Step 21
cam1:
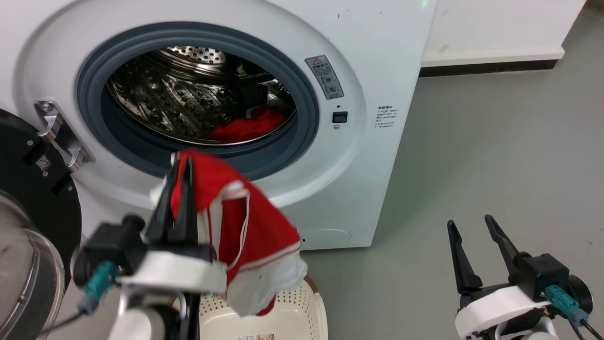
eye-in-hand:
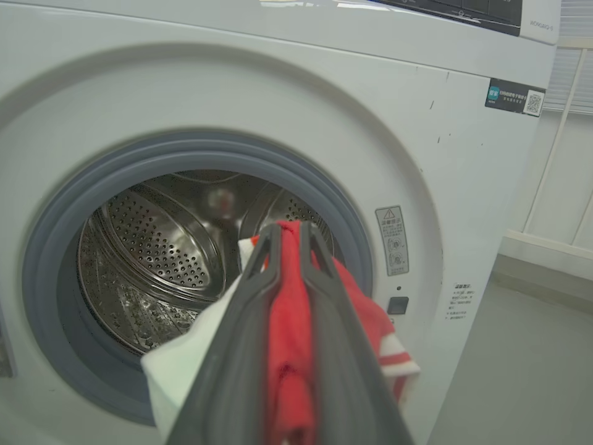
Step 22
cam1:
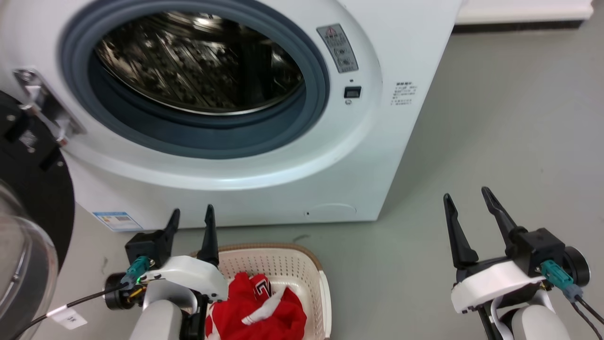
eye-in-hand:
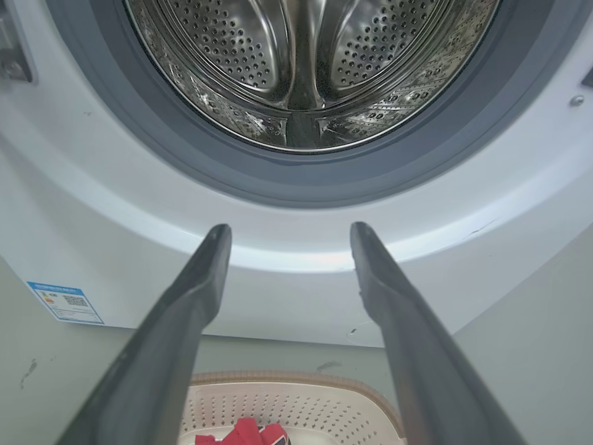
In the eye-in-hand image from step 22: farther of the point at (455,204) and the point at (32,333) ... the point at (32,333)
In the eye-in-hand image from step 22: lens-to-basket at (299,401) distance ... 37.3 cm
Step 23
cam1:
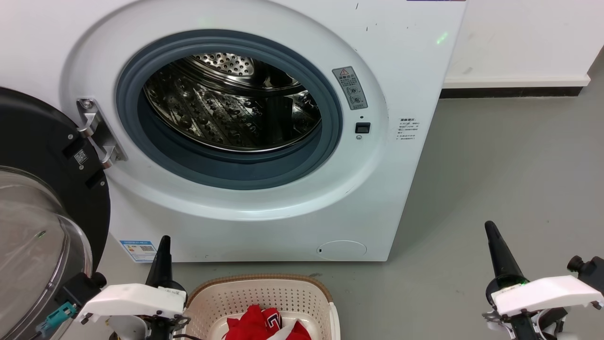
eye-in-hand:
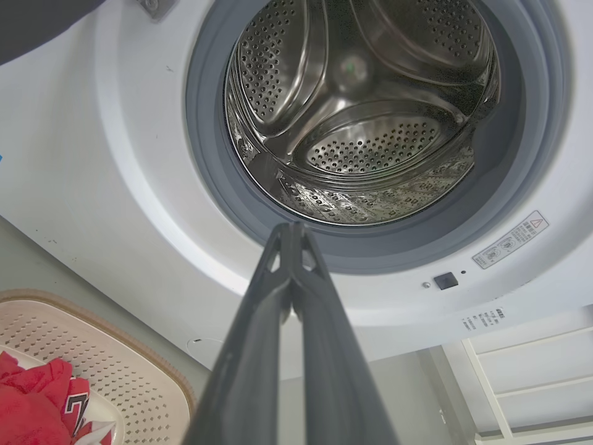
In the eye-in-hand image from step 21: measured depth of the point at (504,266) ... 148.4 cm
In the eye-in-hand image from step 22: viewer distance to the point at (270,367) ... 48.2 cm
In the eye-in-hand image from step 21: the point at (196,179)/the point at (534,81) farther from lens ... the point at (196,179)
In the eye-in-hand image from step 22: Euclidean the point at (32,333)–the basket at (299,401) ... 43.1 cm
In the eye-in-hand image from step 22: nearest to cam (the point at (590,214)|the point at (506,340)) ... the point at (590,214)
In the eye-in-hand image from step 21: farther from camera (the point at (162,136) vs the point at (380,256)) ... the point at (380,256)
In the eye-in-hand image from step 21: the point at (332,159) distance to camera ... 27.5 cm
